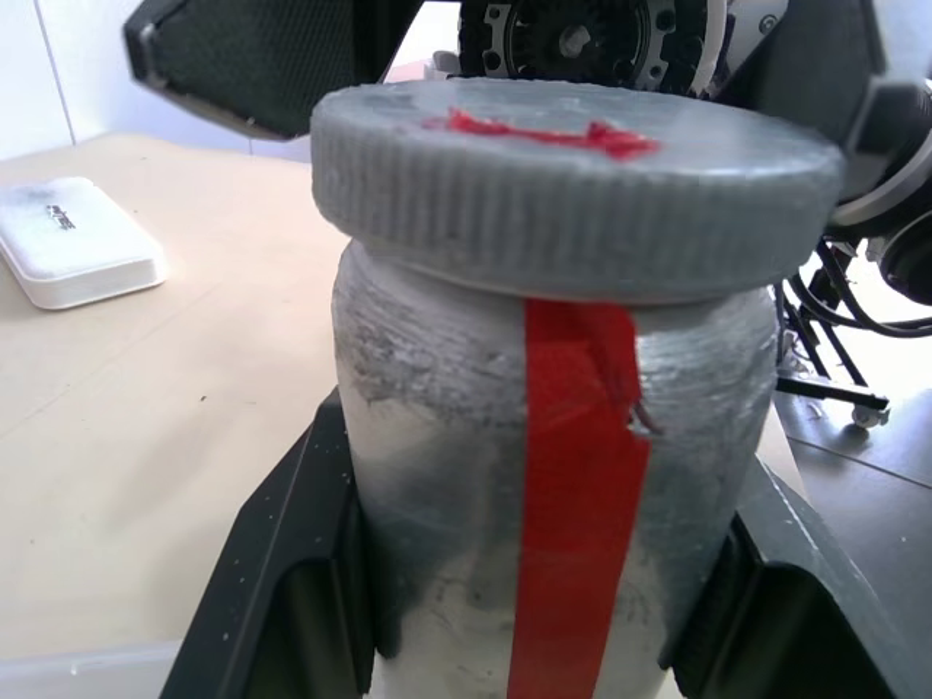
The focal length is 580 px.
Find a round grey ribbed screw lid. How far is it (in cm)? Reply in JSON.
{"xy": [577, 182], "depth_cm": 4.9}
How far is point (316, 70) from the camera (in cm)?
8.7
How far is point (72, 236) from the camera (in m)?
0.369
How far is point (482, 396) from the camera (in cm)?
5.3
